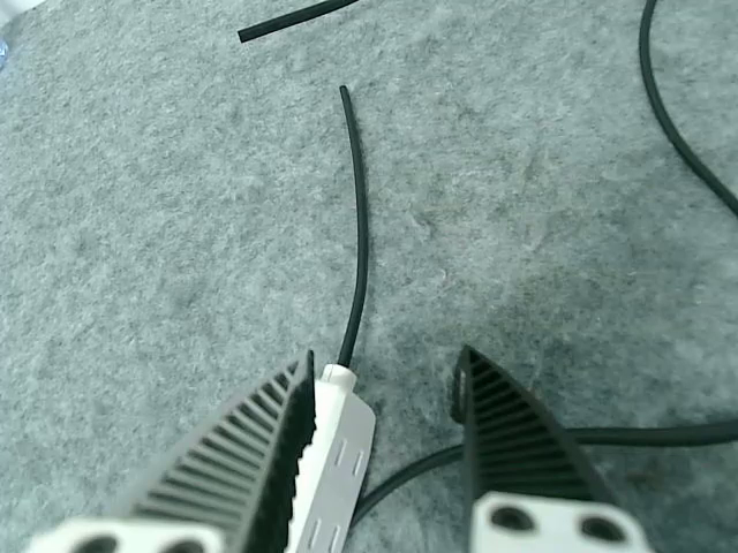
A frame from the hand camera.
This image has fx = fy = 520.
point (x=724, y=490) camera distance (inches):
6
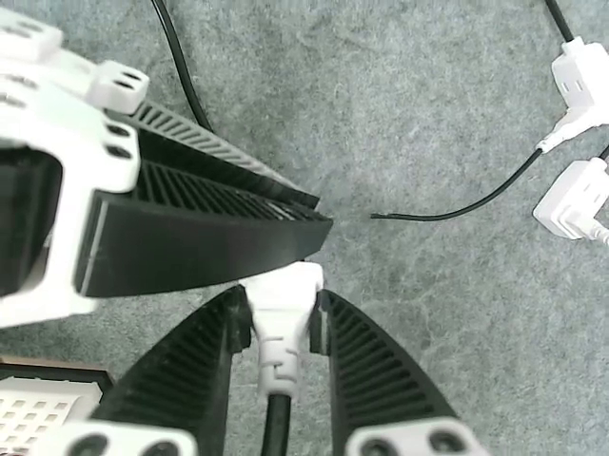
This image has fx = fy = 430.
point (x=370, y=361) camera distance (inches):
4
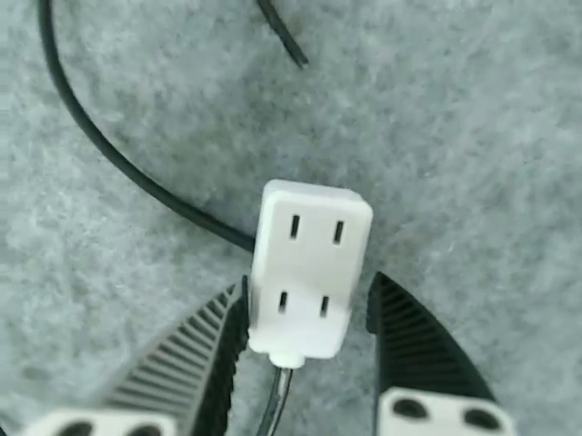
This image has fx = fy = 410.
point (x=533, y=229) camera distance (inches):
6
